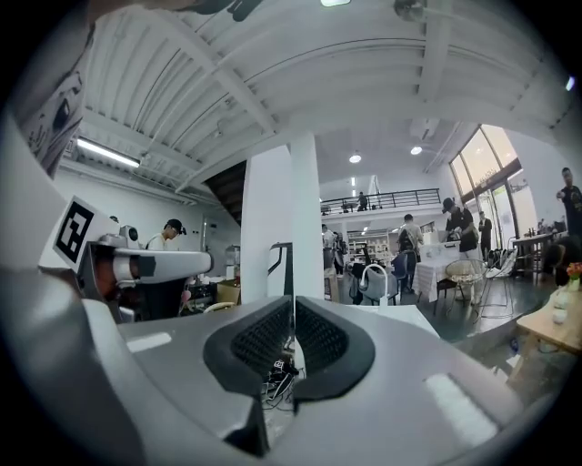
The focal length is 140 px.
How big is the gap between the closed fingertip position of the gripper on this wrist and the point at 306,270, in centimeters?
101.8

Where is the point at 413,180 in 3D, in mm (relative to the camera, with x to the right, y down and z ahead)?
(5956, -2466, 5395)

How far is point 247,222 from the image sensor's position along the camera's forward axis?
1.737m

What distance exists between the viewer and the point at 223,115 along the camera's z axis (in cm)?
131.7

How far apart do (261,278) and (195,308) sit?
3.046 ft

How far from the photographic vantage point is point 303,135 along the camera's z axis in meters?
1.315

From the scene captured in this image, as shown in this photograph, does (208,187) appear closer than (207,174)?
No

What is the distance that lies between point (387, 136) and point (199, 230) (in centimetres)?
791.0

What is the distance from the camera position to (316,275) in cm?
107.9

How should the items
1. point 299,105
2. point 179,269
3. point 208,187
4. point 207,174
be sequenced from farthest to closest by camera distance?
point 208,187
point 207,174
point 299,105
point 179,269

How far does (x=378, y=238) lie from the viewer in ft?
19.689

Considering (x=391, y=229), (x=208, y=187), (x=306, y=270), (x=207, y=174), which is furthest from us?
(x=391, y=229)

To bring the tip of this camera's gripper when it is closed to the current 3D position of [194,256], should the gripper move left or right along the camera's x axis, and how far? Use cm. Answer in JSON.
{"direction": "left", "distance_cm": 9.6}

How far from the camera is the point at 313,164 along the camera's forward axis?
4.291 ft

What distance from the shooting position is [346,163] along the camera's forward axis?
629.4 centimetres

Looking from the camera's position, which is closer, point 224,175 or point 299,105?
point 299,105

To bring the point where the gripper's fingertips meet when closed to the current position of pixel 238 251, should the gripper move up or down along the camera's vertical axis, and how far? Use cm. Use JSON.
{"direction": "down", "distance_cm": 42.2}

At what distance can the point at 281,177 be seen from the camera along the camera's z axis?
109.15 inches

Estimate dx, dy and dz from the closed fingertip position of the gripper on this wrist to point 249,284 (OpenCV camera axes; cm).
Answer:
(-56.2, 64.3, 153.5)

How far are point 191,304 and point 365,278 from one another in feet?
6.737

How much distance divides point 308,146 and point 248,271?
161.0 centimetres

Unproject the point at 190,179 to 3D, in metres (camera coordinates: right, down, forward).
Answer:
(-2.074, -1.004, 2.281)

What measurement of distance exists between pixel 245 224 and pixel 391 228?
721.5cm

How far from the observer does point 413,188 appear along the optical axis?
212.63 inches

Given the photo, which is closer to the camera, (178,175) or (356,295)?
(356,295)

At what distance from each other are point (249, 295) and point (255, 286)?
0.145m

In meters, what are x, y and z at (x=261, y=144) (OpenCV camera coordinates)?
(-0.437, -1.141, 1.635)
